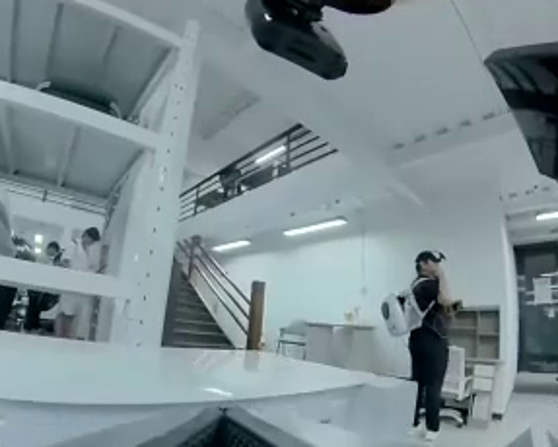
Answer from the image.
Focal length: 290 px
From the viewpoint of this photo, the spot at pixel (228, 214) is 499.1 cm away.
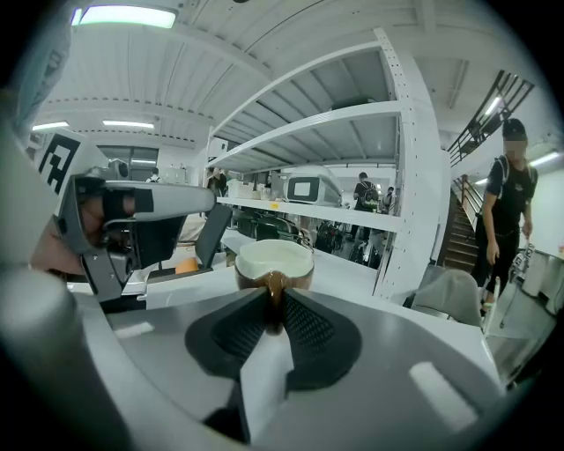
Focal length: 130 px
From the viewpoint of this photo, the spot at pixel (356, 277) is 73.9 cm away.
